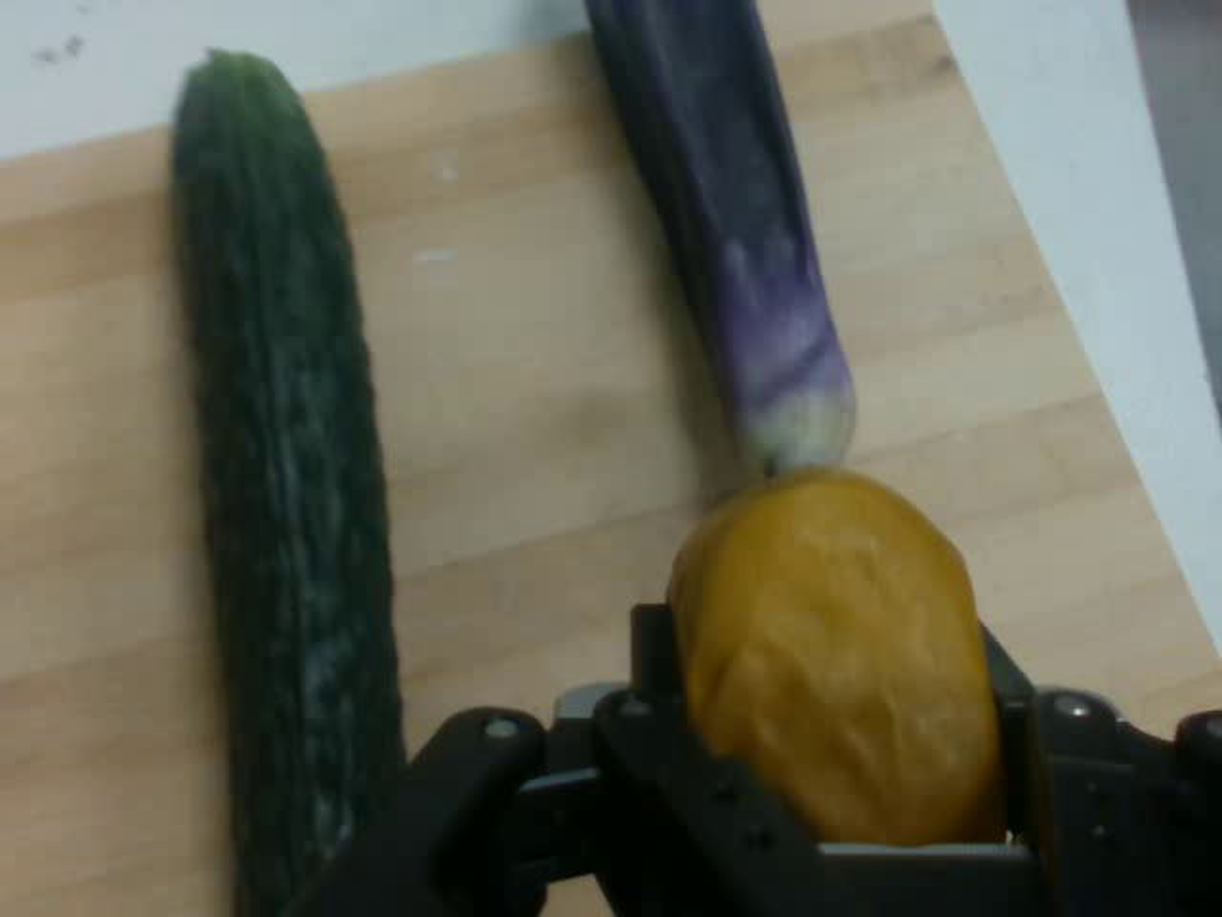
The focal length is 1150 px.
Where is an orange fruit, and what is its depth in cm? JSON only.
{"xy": [837, 648], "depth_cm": 14.1}
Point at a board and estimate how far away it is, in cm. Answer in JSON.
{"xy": [537, 478], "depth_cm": 27.6}
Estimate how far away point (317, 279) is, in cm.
25.8
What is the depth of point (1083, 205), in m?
0.310
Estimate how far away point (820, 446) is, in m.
0.250
